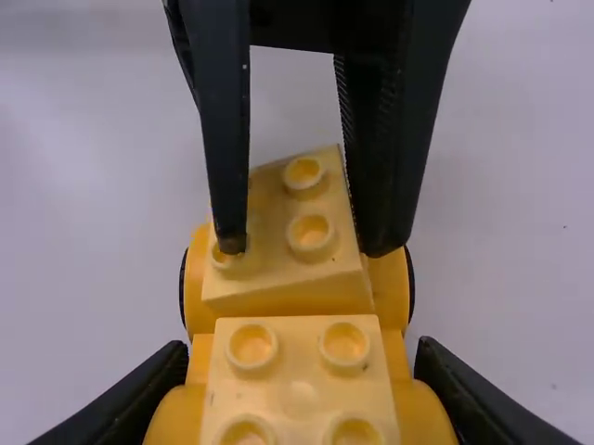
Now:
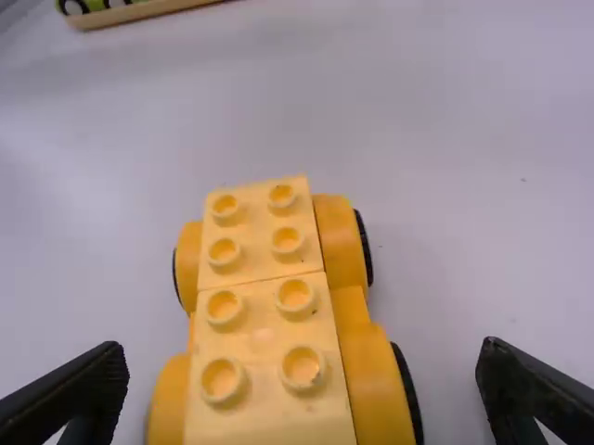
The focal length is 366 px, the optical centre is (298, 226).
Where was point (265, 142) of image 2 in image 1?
[288, 142]
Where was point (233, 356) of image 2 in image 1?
[262, 417]
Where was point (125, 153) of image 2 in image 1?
[131, 131]
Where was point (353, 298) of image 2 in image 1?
[394, 344]
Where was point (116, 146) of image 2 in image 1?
[122, 122]
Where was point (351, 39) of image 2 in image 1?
hidden
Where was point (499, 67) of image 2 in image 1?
[541, 101]
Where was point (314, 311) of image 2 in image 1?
[365, 367]
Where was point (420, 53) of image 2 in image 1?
[458, 73]
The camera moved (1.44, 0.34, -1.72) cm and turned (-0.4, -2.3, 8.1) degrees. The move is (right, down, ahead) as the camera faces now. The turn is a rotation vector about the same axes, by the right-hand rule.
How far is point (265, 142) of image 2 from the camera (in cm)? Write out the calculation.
In image 1: (288, 142)
Lens distortion: small
Without the rotation = (288, 142) rotated by (0.4, 2.3, -8.1) degrees = (291, 141)
Disparity in x = 291 - 265 = 26 px
Pixels from centre = 291 - 298 = -7 px
Depth = (focal length * move right - pixels from centre * move ahead) / disparity = (366 * 1.44 - (-7) * (-1.72)) / 26 = (527.04 - 12.04) / 26 = 515 / 26 = 19.8 cm
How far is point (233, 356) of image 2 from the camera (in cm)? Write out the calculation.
In image 1: (262, 417)
Lens distortion: small
Without the rotation = (262, 417) rotated by (0.4, 2.3, -8.1) degrees = (304, 416)
Disparity in x = 304 - 233 = 71 px
Pixels from centre = 304 - 298 = 6 px
Depth = (focal length * move right - pixels from centre * move ahead) / disparity = (366 * 1.44 - 6 * (-1.72)) / 71 = (527.04 - (-10.32)) / 71 = 537.36 / 71 = 7.6 cm
